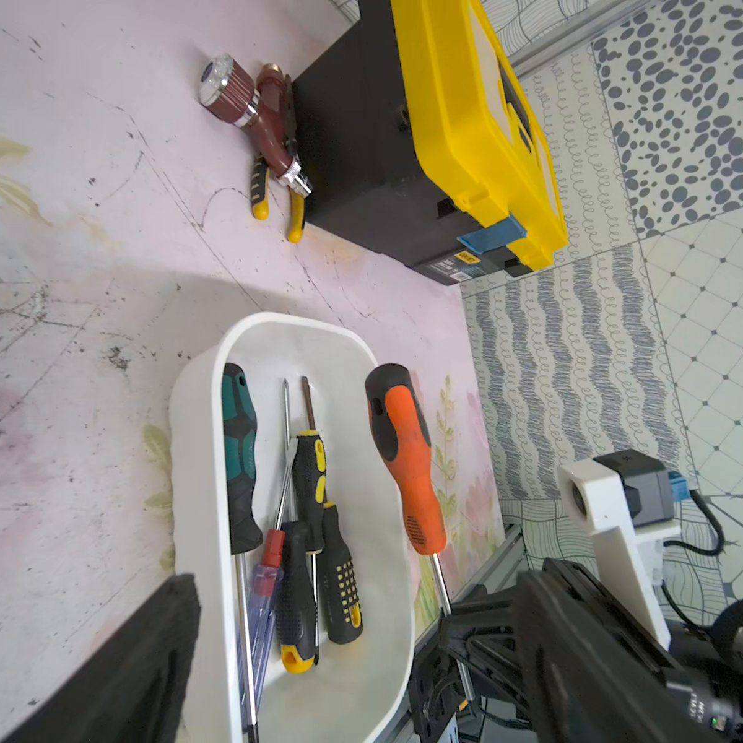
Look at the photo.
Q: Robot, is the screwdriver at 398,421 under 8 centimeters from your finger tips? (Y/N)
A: N.
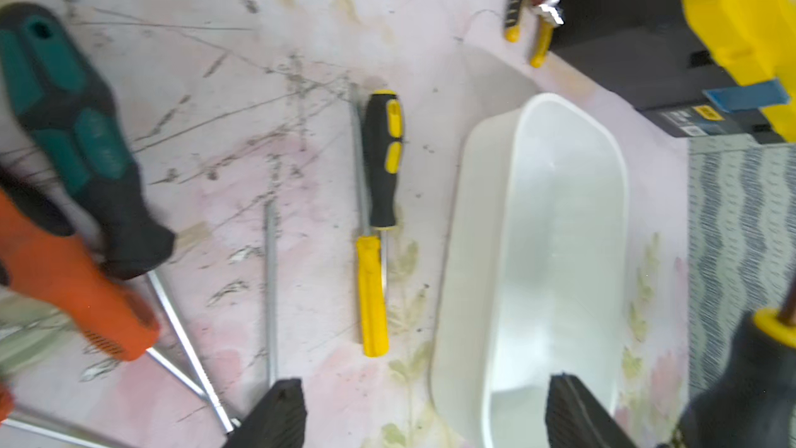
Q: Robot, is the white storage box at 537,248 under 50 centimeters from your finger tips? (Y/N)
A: Y.
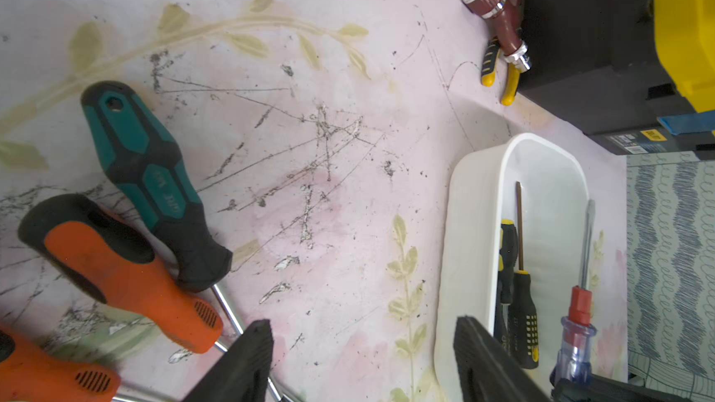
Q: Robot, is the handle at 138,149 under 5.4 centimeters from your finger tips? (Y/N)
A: N.
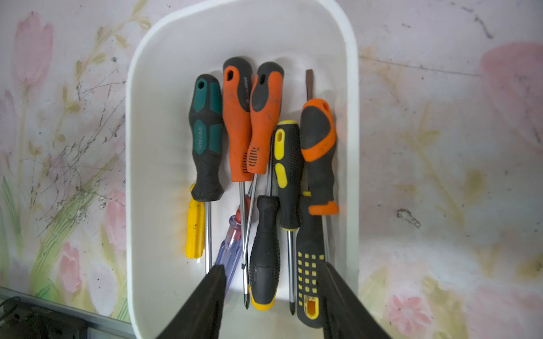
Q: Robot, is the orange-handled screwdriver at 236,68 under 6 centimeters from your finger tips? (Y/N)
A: N.
